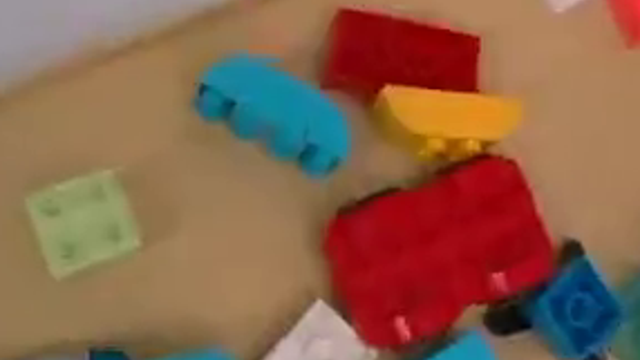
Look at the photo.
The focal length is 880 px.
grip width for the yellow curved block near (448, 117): 2.7 cm
